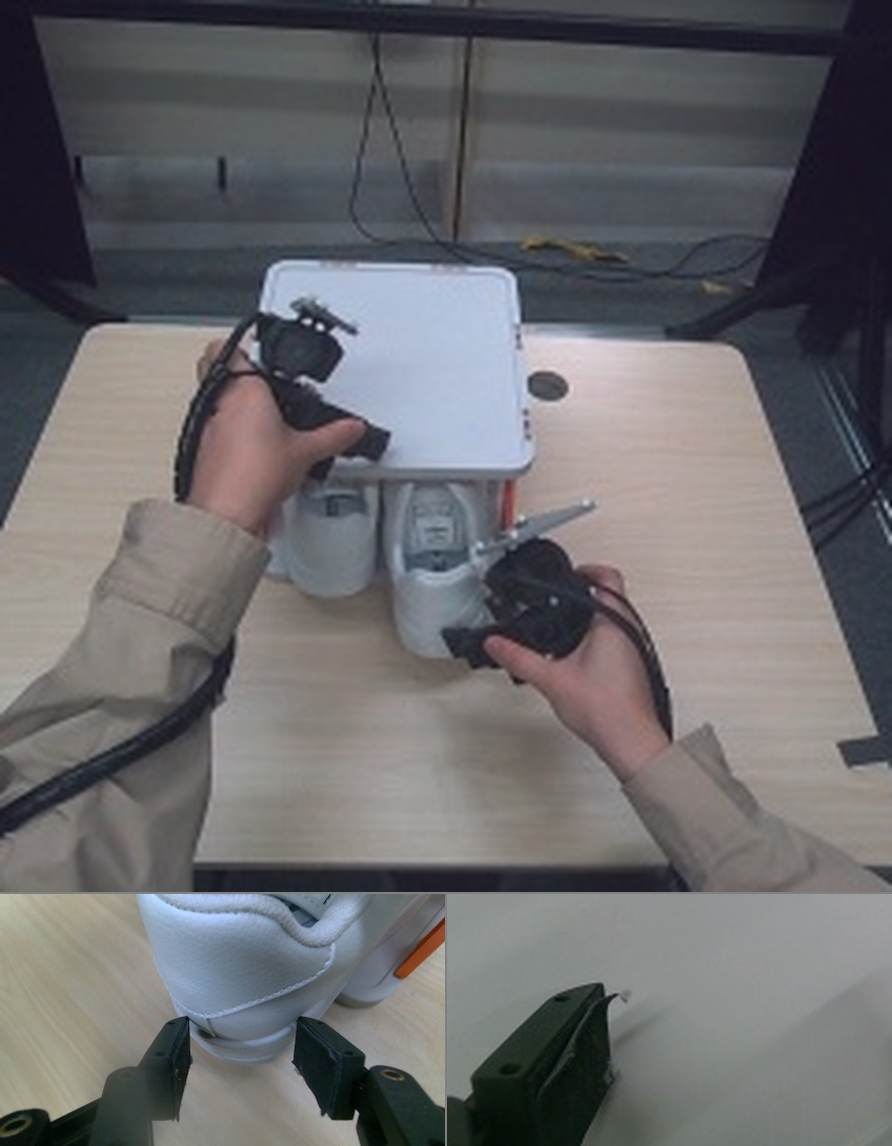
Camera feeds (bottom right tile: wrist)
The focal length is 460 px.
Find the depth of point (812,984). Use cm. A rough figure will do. 14 cm
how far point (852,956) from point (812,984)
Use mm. 18 mm
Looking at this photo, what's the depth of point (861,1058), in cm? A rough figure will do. 12 cm
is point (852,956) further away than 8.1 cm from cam Yep
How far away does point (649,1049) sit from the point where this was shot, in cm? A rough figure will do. 13 cm
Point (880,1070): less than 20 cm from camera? Yep
